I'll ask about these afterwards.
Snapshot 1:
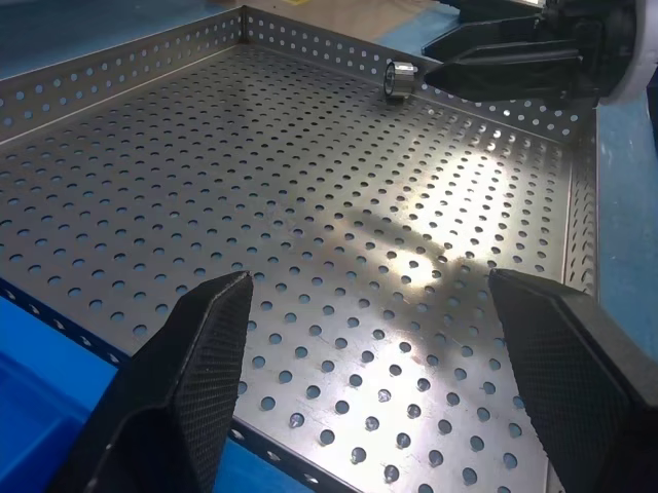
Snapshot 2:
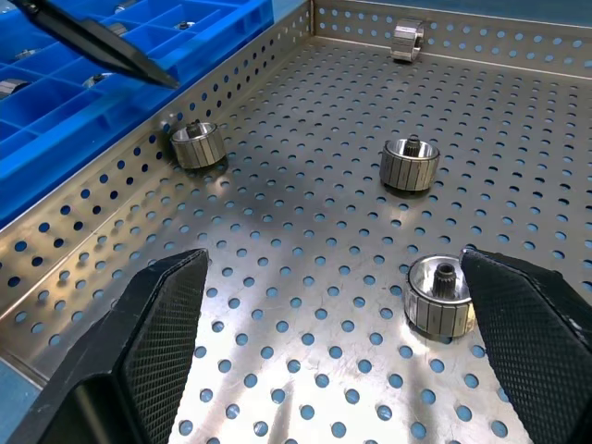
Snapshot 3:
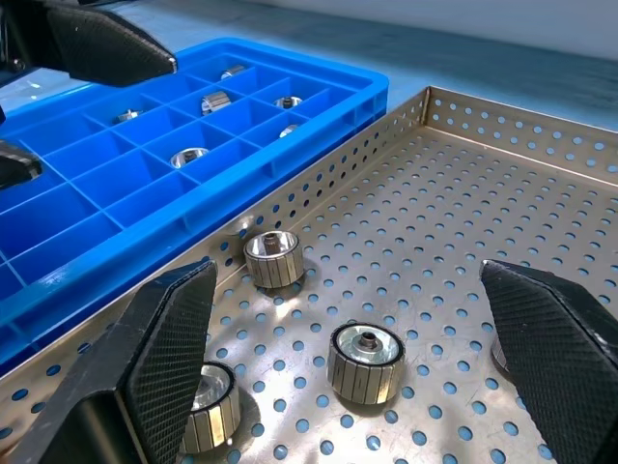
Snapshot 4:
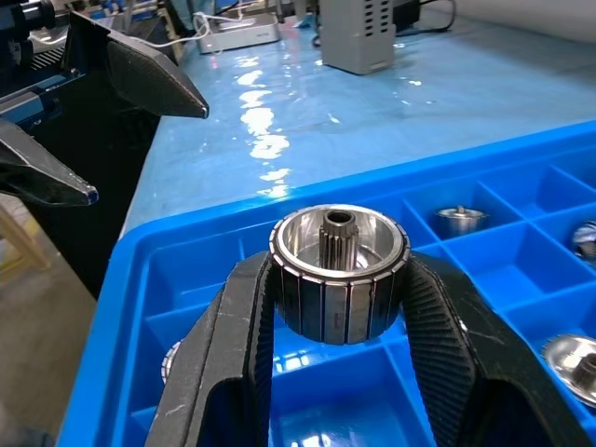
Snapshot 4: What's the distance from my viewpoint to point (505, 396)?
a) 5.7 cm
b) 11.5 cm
a) 5.7 cm
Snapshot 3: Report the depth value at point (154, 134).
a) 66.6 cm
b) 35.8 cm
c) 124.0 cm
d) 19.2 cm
b) 35.8 cm
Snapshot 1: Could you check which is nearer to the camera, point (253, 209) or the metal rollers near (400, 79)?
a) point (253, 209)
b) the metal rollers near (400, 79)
a) point (253, 209)
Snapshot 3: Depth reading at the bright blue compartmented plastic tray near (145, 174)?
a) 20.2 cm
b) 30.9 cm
b) 30.9 cm
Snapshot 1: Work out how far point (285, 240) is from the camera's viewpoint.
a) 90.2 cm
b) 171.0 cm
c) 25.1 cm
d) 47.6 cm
c) 25.1 cm
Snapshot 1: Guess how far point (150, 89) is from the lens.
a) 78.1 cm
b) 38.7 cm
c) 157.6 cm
b) 38.7 cm
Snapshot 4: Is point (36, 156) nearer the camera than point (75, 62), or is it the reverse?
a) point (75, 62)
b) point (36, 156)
b) point (36, 156)
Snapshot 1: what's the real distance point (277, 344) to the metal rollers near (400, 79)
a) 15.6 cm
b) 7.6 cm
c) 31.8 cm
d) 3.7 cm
c) 31.8 cm
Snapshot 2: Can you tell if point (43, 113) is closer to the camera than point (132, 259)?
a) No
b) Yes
a) No
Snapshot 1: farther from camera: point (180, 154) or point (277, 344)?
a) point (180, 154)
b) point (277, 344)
a) point (180, 154)
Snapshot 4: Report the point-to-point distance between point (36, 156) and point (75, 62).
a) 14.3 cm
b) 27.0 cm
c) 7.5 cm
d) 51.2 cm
c) 7.5 cm
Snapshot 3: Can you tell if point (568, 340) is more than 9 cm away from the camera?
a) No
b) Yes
a) No
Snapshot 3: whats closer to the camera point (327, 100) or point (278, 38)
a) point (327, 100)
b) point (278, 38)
a) point (327, 100)
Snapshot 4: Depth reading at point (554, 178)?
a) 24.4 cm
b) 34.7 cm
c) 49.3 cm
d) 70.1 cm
a) 24.4 cm
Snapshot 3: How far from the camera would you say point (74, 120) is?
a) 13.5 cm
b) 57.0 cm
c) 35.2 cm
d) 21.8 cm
c) 35.2 cm
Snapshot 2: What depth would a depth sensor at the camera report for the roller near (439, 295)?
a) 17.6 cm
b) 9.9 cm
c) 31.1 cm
a) 17.6 cm
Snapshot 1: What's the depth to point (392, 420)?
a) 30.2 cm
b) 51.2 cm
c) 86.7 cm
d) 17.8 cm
d) 17.8 cm
